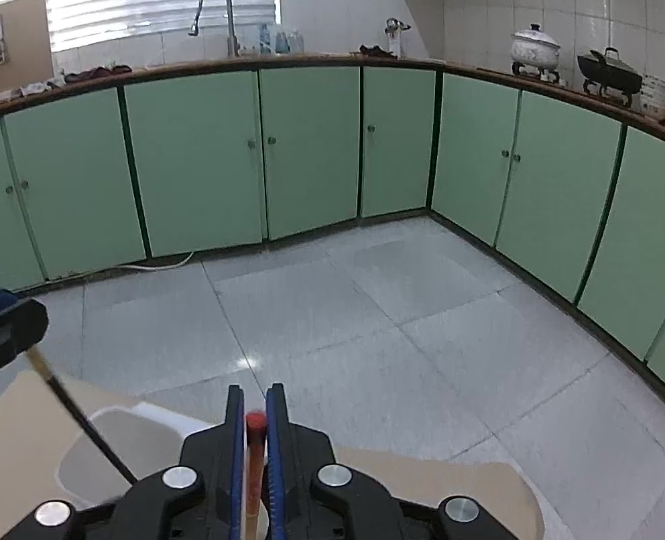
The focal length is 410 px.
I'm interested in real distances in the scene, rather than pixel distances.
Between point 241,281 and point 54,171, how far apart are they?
0.792 m

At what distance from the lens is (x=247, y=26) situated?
5.625 feet

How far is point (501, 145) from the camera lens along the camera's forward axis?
152.4cm

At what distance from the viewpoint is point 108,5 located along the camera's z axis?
1350mm

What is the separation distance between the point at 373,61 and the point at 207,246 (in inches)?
40.11

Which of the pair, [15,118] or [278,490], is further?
[15,118]

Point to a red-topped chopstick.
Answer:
(255, 465)

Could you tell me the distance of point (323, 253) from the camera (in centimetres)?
167.7

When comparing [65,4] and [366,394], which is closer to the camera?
[366,394]

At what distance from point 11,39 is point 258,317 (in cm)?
140.5

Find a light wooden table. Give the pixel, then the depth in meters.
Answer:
(421, 478), 0.325 meters

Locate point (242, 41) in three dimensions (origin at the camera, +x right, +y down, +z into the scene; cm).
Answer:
(-38.5, -110.9, 173.6)

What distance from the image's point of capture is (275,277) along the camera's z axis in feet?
4.969

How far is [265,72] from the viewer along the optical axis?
1.331 meters

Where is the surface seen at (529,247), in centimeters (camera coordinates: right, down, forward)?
(79.6, -9.6, 151.3)

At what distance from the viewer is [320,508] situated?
7.0 cm

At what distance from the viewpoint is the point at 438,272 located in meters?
1.602

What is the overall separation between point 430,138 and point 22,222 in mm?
1774

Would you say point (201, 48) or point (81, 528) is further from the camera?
point (201, 48)
